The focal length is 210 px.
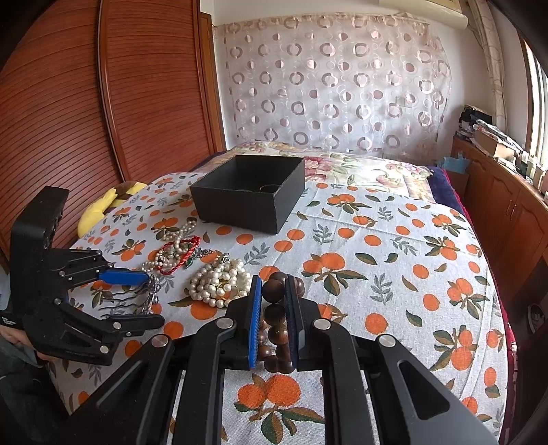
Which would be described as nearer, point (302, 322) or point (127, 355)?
point (302, 322)

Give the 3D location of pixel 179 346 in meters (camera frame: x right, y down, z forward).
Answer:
(-0.037, 0.046, 0.069)

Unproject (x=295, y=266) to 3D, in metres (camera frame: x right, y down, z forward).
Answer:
(0.023, 0.037, 0.218)

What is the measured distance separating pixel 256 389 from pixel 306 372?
0.129 ft

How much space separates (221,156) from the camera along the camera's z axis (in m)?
1.262

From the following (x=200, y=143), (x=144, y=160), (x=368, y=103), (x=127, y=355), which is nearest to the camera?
(x=127, y=355)

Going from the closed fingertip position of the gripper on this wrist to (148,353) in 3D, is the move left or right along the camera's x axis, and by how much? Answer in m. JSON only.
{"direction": "left", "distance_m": 0.046}

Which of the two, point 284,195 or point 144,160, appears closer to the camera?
point 284,195

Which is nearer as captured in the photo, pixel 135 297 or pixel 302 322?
pixel 302 322

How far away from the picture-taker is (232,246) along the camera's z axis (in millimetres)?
252

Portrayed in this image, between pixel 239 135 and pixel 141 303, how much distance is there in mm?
2387

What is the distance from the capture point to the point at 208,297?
182mm

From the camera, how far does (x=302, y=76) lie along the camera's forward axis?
162.6 cm

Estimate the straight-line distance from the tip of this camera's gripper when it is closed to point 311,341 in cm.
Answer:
5.7

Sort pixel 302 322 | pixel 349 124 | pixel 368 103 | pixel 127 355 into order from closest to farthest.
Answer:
pixel 302 322, pixel 127 355, pixel 368 103, pixel 349 124

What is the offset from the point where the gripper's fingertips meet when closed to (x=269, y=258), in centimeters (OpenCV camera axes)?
(-0.5, -0.6, 10.2)

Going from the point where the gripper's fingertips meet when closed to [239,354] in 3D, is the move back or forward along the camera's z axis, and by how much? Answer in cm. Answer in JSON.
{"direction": "back", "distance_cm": 6.3}

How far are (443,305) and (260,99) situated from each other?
7.583 feet

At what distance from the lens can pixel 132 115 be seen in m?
0.732

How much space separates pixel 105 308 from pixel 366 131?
7.193 ft

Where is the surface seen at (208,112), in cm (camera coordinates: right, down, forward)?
(-44.4, -81.6, 123.5)

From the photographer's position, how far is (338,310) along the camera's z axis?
17.1 cm

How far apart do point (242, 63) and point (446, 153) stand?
7.528 ft

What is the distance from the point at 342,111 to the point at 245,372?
2137 millimetres

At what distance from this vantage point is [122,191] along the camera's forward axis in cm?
56.1

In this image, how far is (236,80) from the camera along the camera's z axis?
6.041 feet

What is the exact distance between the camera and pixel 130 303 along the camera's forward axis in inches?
7.42
